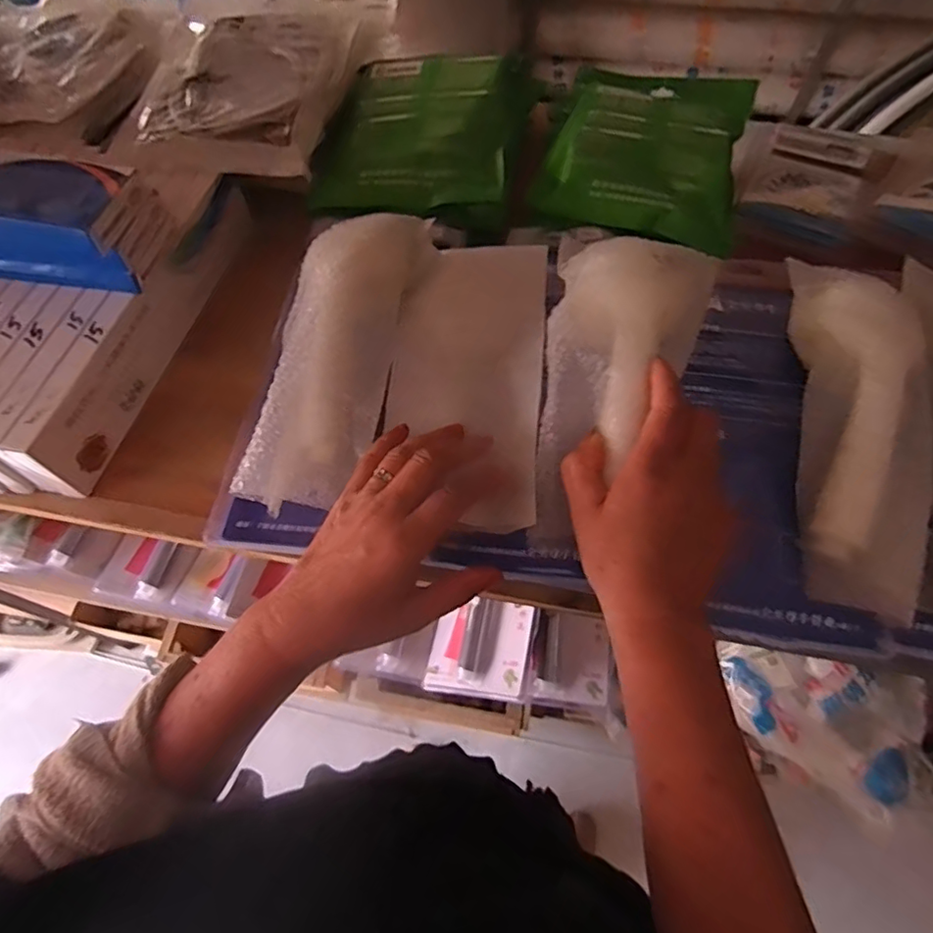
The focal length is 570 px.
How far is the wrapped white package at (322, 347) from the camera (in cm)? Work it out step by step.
Opposite edges: (373, 214), (274, 515)
Actual size ≈ 22.3 cm
Apparent size = √((373 - 274)² + (515 - 214)²) = 317 px
Distance = focal length × actual size / apparent size = 570 × 22.3 / 317 = 40.1 cm
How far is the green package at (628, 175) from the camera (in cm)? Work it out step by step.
Opposite edges: (531, 187), (732, 222)
Actual size ≈ 19.6 cm
Apparent size = √((732 - 531)² + (222 - 187)²) = 204 px
Distance = focal length × actual size / apparent size = 570 × 19.6 / 204 = 54.8 cm
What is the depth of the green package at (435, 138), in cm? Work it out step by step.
Opposite edges: (324, 135), (517, 133)
Actual size ≈ 19.1 cm
Apparent size = √((517 - 324)² + (135 - 133)²) = 193 px
Distance = focal length × actual size / apparent size = 570 × 19.1 / 193 = 56.4 cm
